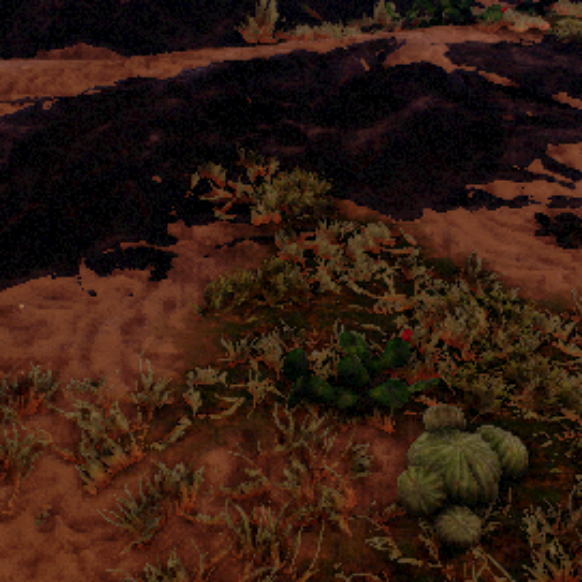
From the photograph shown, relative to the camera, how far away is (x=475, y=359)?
140 inches

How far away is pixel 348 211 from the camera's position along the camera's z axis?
5241 mm

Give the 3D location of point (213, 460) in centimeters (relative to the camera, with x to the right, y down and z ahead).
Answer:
(-35, 74, 303)

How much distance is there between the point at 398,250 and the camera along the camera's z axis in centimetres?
470

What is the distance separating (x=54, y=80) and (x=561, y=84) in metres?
4.78

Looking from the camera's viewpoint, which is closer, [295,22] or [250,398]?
[250,398]

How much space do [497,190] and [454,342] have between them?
2.13m

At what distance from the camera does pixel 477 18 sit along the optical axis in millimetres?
7350

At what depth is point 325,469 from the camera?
298cm

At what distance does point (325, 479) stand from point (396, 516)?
35cm

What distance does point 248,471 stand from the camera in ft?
9.43

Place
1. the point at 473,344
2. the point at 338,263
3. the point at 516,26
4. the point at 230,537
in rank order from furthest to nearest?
the point at 516,26 → the point at 338,263 → the point at 473,344 → the point at 230,537

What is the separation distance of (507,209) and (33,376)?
363 centimetres

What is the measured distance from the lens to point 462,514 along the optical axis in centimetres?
258

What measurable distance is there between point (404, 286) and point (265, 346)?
1.12 metres

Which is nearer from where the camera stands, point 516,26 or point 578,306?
point 578,306

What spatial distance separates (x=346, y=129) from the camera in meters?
5.83

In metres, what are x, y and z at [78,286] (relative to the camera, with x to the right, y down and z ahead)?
(-1.44, -0.03, 4.56)

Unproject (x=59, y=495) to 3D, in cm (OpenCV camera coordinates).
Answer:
(-101, 88, 294)

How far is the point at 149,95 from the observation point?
5.68 meters

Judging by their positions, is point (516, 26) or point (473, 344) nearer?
point (473, 344)

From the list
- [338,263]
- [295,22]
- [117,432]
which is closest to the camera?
[117,432]

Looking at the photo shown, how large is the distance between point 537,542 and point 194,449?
57.7 inches
